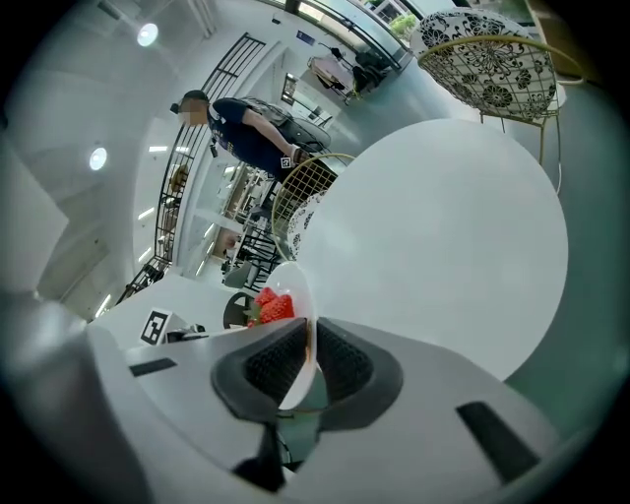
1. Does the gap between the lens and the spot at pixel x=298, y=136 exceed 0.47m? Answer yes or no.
yes
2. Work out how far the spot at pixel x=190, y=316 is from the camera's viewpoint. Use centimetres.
The z-distance from the camera to the spot at pixel x=190, y=316 is 217.5cm.
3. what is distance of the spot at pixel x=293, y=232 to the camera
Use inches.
The spot at pixel x=293, y=232 appears at a camera distance of 29.9in.
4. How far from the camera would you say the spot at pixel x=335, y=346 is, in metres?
The depth of the spot at pixel x=335, y=346 is 0.085m.
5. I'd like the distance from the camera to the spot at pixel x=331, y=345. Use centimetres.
The spot at pixel x=331, y=345 appears at a camera distance of 8.9cm.
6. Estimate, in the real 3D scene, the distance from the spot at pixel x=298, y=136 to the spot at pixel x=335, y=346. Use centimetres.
The spot at pixel x=335, y=346 lies at a distance from the spot at pixel x=298, y=136 of about 125.5cm.
